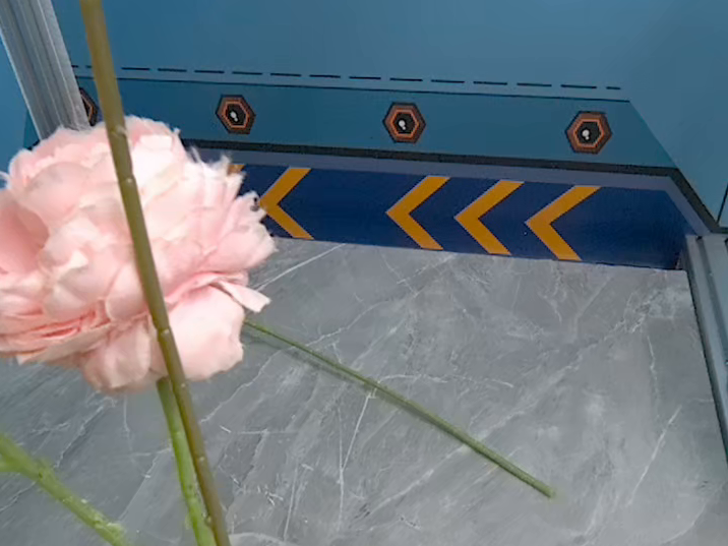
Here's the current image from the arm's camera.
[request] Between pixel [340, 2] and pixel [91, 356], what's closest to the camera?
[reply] Should be pixel [91, 356].
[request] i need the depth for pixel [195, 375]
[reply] Estimated at 7.3 inches.
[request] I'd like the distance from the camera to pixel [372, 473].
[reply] Depth: 20.8 inches.
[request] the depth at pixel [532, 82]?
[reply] The camera is 28.3 inches from pixel [532, 82].
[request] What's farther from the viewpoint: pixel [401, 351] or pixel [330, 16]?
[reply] The farther one is pixel [330, 16].
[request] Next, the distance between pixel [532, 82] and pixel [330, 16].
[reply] Close to 8.5 inches.
